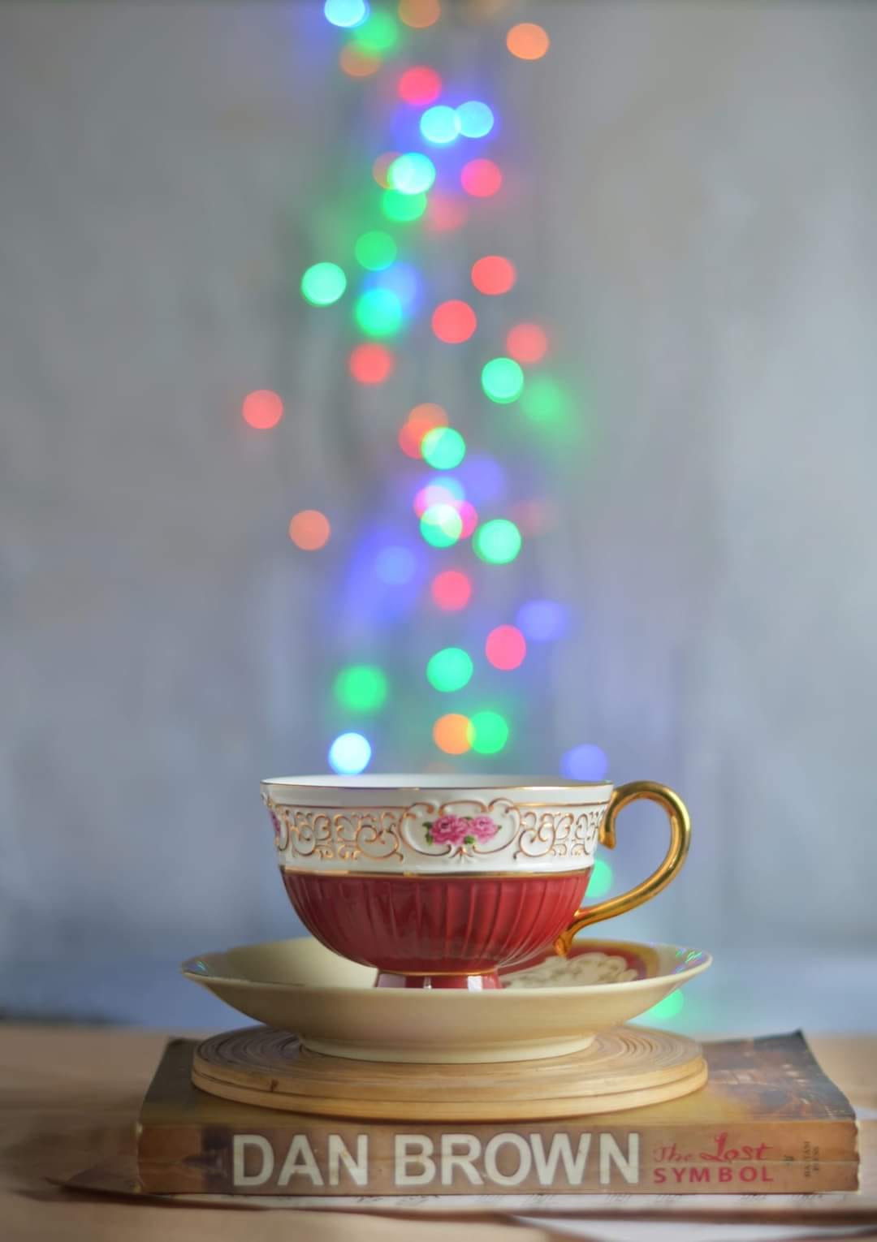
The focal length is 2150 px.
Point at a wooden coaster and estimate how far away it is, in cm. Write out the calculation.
Location: (449, 1085)
Opposite edges: (192, 1078), (706, 1078)
Span in the image = 706 - 192 = 514 px
Physical span ≈ 13.1 cm
Depth = focal length · physical span / span in the image = 2150 · 13.1 / 514 = 54.8 cm
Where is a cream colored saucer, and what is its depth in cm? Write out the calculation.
Location: (443, 1015)
Opposite edges: (187, 977), (708, 963)
Span in the image = √((708 - 187)² + (977 - 963)²) = 521 px
Physical span ≈ 13.5 cm
Depth = focal length · physical span / span in the image = 2150 · 13.5 / 521 = 55.7 cm
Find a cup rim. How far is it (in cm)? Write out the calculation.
Location: (430, 782)
Opposite edges: (261, 782), (611, 782)
Span in the image = 611 - 261 = 350 px
Physical span ≈ 10.7 cm
Depth = focal length · physical span / span in the image = 2150 · 10.7 / 350 = 65.7 cm
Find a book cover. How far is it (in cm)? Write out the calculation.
Location: (560, 1157)
Opposite edges: (138, 1152), (853, 1132)
Span in the image = √((853 - 138)² + (1152 - 1132)²) = 715 px
Physical span ≈ 17.5 cm
Depth = focal length · physical span / span in the image = 2150 · 17.5 / 715 = 52.6 cm
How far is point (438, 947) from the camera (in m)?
0.573
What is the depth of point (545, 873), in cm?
57.3
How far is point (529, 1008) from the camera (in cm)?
54.2
